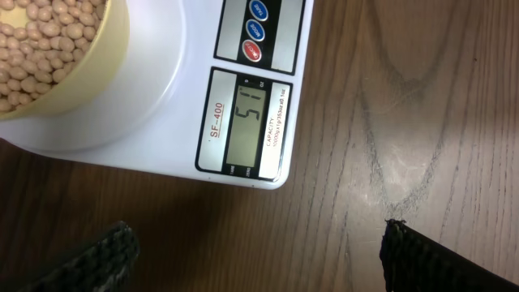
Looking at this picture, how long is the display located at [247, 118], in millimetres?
Roughly 51 millimetres
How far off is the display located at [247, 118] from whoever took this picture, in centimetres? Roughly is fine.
Roughly 17 centimetres
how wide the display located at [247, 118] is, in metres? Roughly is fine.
Roughly 0.02 metres
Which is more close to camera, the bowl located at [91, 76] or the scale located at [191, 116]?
The bowl
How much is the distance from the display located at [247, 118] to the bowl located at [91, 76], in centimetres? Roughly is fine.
Roughly 9 centimetres
